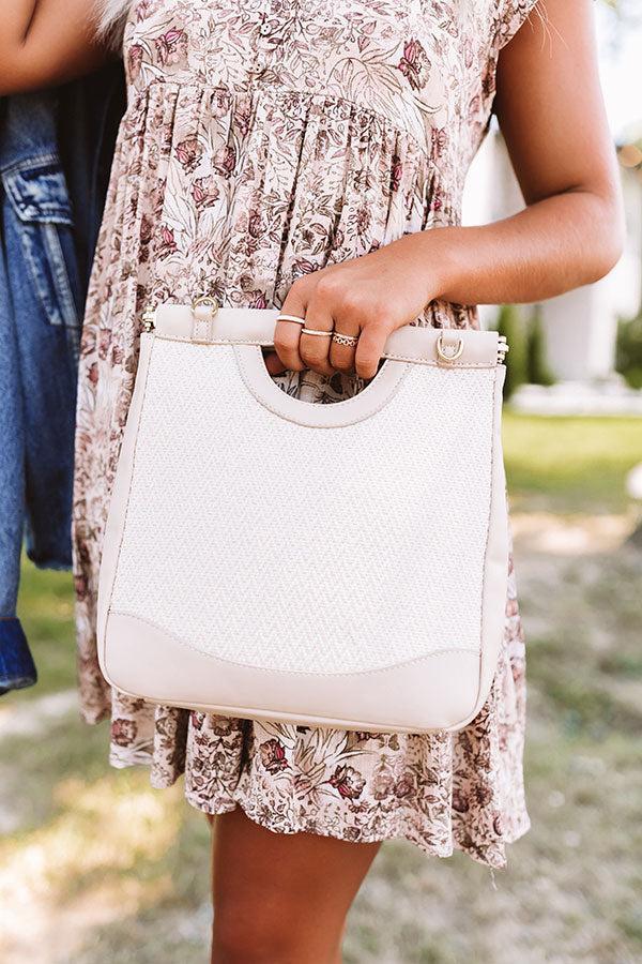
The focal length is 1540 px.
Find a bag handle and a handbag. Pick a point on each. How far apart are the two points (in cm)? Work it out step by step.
Bag handle: at (262, 335), depth ≈ 118.4 cm
Handbag: at (306, 529), depth ≈ 115.5 cm
Difference across the image ≈ 15.2 cm
Depth difference = 118.4 - 115.5 = 2.9 cm
Total distance = sqrt(difference across the image^2 + depth difference^2) = sqrt(15.2^2 + 2.9^2) = 15.5 cm
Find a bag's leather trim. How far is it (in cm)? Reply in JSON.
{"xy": [289, 686], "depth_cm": 115.7}
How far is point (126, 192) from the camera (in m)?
1.334
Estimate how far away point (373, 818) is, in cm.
127.3
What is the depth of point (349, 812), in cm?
126.4
